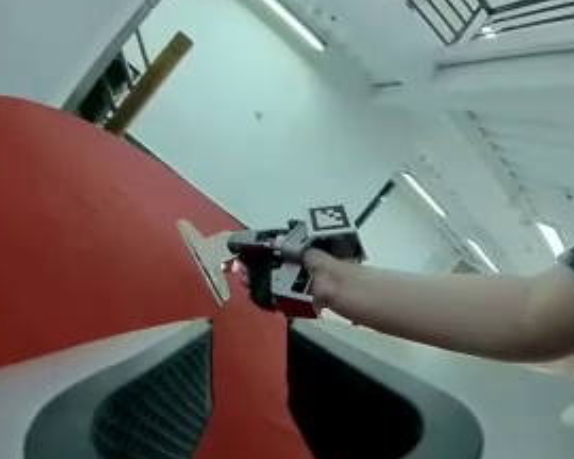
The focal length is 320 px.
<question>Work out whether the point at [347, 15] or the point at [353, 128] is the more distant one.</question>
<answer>The point at [353, 128]</answer>
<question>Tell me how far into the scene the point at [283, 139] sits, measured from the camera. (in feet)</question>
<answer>11.7 ft</answer>
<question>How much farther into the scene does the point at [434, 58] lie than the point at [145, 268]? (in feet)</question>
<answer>6.7 ft</answer>
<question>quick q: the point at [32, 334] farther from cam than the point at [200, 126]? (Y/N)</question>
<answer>N</answer>
